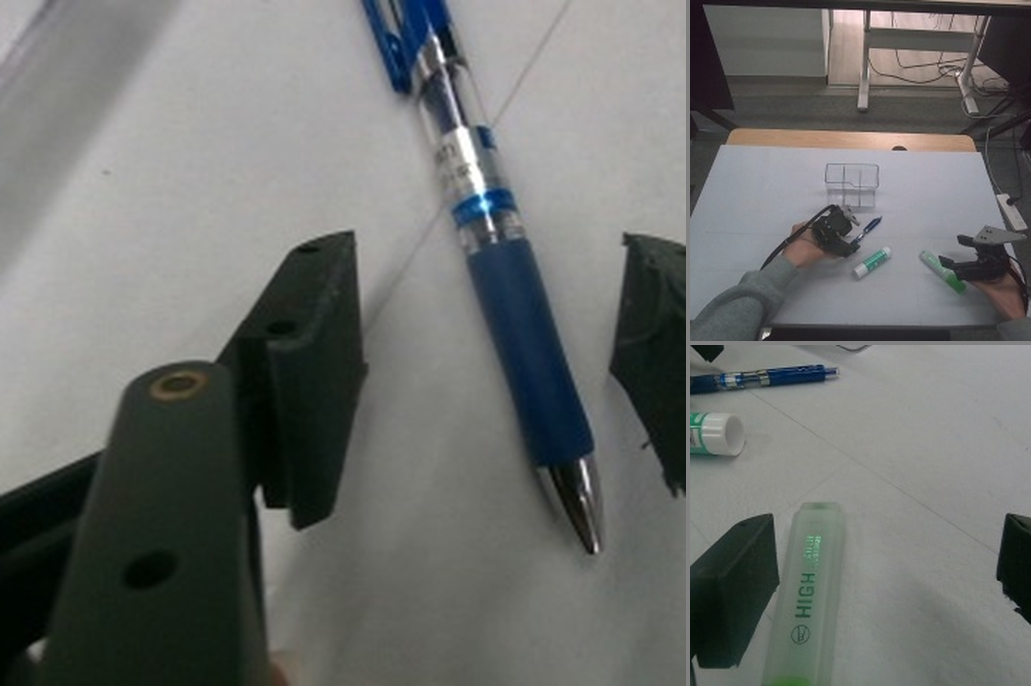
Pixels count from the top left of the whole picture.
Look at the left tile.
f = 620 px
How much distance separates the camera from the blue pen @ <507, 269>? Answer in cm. 10 cm.
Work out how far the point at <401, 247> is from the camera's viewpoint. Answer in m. About 0.12 m from the camera.
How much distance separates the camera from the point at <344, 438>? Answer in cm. Looks like 9 cm.
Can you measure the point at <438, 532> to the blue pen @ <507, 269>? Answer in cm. ~5 cm
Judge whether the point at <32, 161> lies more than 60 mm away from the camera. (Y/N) Y
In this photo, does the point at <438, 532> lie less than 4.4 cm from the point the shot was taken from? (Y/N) N
